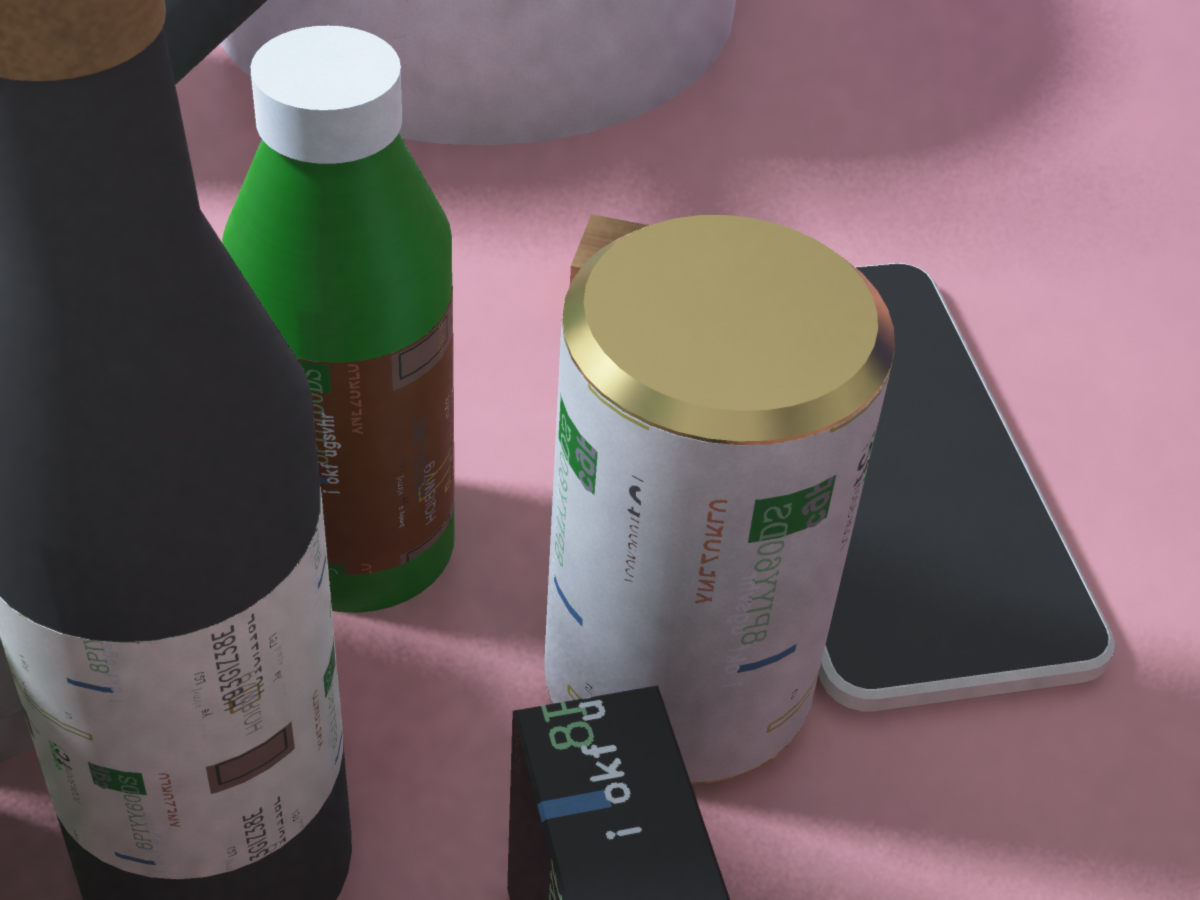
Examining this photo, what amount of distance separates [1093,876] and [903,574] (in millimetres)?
89

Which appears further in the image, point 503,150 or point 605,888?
point 503,150

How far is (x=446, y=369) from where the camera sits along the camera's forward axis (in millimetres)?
404

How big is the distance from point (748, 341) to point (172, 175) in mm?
126

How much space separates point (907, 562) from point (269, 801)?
0.188m

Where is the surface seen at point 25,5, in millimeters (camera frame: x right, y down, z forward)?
(-72, -56, 219)

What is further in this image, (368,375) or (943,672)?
(943,672)

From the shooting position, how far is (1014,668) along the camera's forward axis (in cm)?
42.8

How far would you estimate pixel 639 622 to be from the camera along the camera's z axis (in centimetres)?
36.7

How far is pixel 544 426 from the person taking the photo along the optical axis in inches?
19.26

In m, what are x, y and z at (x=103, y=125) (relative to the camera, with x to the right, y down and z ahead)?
(-0.067, -0.044, 0.235)

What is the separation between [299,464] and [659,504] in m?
0.080

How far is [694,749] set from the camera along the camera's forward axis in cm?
39.5

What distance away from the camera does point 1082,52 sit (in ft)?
2.092

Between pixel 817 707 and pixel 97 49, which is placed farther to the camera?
pixel 817 707

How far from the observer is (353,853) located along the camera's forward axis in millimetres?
392

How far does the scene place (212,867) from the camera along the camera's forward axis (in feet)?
1.115
